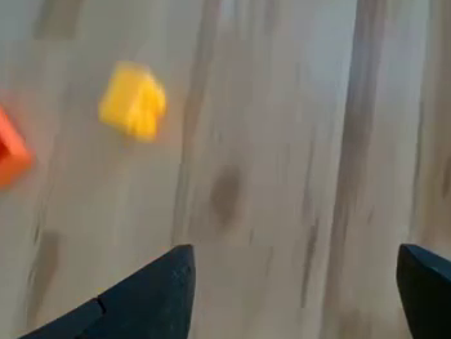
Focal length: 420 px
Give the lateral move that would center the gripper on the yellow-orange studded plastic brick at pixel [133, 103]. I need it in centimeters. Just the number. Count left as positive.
8.2
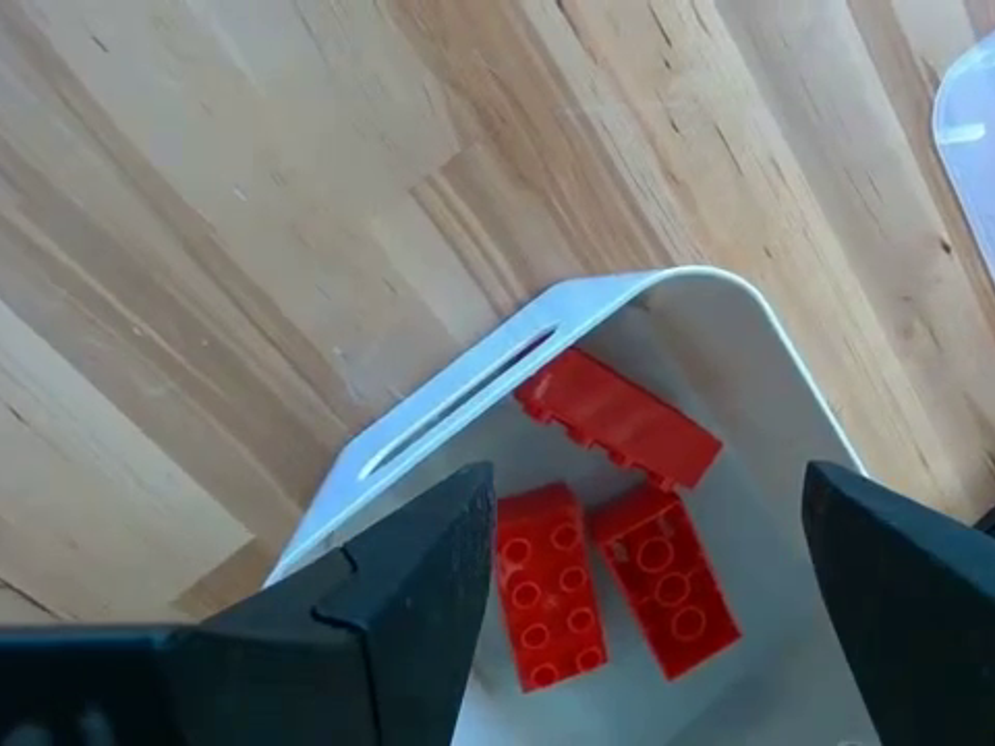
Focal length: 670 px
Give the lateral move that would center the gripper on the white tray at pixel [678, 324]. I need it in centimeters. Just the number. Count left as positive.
-1.8
